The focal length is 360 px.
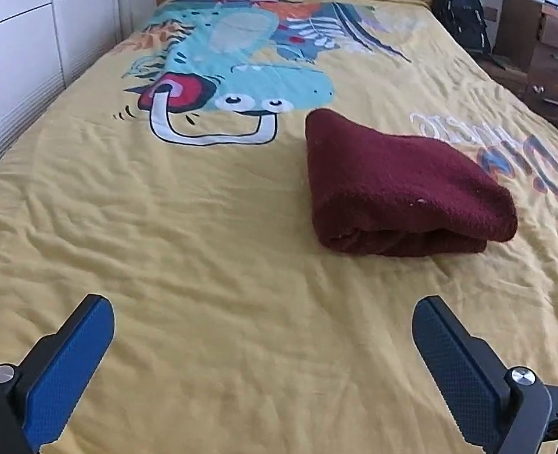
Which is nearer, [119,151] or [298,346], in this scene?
[298,346]

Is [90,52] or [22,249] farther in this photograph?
[90,52]

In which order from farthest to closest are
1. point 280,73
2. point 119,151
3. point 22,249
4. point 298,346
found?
1. point 280,73
2. point 119,151
3. point 22,249
4. point 298,346

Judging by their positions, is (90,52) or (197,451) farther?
(90,52)

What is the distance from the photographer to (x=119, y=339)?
339 mm

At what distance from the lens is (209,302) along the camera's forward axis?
1.255 ft

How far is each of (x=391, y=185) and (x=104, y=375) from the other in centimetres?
37.7

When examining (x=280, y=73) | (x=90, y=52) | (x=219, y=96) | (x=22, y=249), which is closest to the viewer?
(x=22, y=249)

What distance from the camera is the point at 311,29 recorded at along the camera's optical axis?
1.233m

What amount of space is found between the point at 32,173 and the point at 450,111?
0.926 meters

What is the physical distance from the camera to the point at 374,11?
137.9 cm

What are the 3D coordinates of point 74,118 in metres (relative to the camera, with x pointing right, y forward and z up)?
(-0.468, 0.694, 0.240)

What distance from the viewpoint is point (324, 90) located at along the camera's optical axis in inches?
31.59

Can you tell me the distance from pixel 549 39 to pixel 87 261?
2.191m

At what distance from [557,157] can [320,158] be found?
63.5cm

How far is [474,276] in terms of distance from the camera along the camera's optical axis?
16.06 inches

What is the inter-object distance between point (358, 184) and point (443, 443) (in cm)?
29.9

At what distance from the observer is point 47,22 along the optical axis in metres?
1.021

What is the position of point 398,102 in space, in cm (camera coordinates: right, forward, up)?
(28.6, 77.7, 28.9)

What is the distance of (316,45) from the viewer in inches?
44.09

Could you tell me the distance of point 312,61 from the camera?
0.978 meters

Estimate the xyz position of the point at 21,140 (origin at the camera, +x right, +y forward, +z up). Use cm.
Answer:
(-57.9, 63.5, 18.3)

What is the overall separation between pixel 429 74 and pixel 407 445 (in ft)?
3.431
